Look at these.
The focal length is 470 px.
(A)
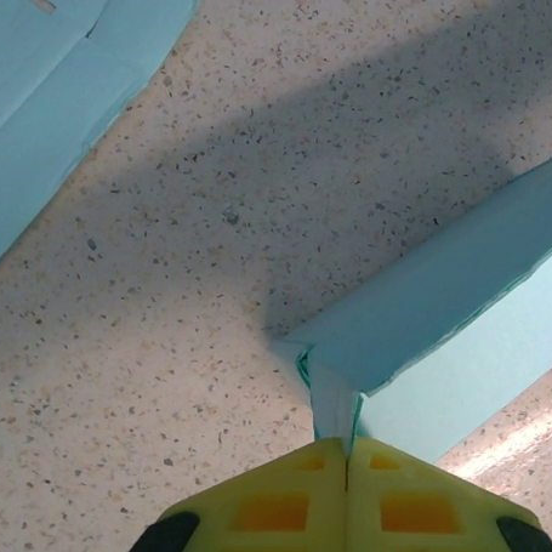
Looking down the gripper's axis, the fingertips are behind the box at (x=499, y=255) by 44 mm.
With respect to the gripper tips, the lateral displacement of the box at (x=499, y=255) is 38 mm right.
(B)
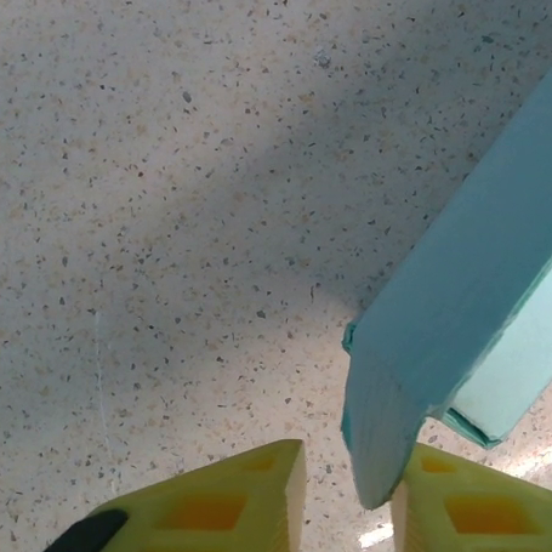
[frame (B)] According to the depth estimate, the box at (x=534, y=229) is 75 mm from the camera.
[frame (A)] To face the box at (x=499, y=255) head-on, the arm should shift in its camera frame up.
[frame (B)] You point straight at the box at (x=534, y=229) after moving 29 mm right and 47 mm up.
